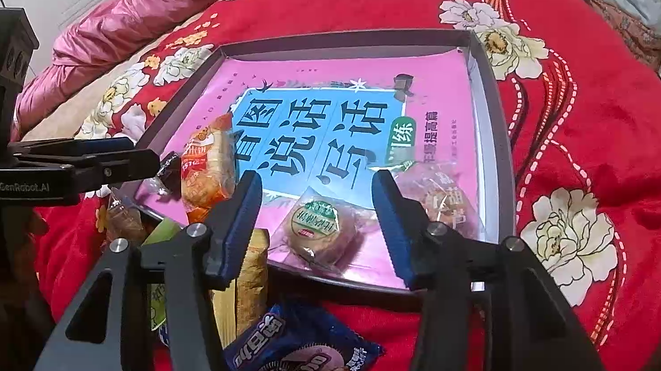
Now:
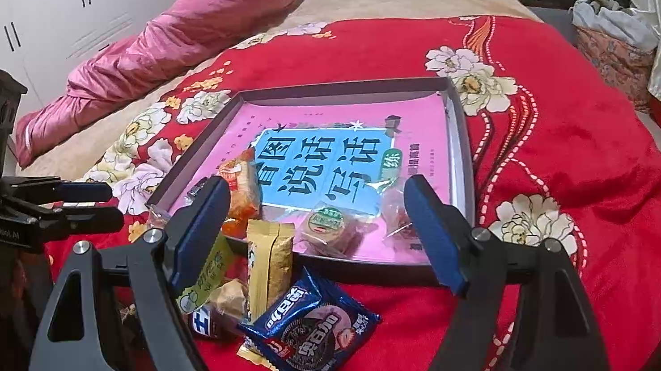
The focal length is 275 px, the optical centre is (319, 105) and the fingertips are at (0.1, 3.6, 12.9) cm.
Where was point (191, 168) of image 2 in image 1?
[162, 138]
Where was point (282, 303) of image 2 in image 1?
[254, 336]
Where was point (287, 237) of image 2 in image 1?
[259, 248]
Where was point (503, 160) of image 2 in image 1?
[543, 142]
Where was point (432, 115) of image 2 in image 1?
[452, 76]
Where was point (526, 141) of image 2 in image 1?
[567, 119]
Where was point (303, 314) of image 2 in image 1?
[280, 356]
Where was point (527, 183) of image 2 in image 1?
[570, 174]
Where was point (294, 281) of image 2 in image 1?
[269, 306]
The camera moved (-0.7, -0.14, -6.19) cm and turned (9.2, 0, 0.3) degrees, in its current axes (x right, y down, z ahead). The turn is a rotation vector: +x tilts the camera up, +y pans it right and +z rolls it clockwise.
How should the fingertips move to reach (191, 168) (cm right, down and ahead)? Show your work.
Same point in image 1: (162, 138)
Lens distortion: too large to triangulate
Depth by eye ~ 30.7 cm
Right of the camera ~ -15.8 cm
Down from the camera ~ 7.7 cm
Offset = (right, down, depth) - fingertips = (-15.8, 7.7, 30.7) - (0.1, 3.6, 12.9) = (-15.9, 4.1, 17.8) cm
Between the fingers? no
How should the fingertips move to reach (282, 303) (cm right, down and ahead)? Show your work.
Same point in image 1: (254, 336)
Lens distortion: too large to triangulate
Depth by eye ~ 13.4 cm
Right of the camera ~ -2.2 cm
Down from the camera ~ 12.0 cm
Offset = (right, down, depth) - fingertips = (-2.2, 12.0, 13.4) - (0.1, 3.6, 12.9) = (-2.3, 8.4, 0.5) cm
Between the fingers? no
